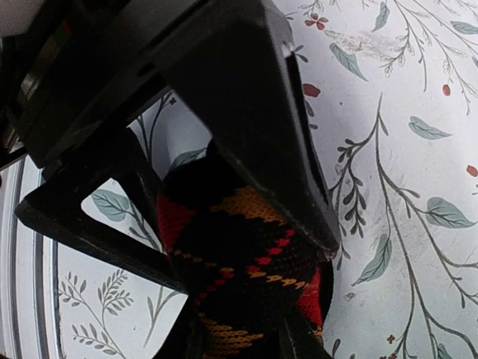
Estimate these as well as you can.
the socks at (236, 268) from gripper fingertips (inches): 1.3
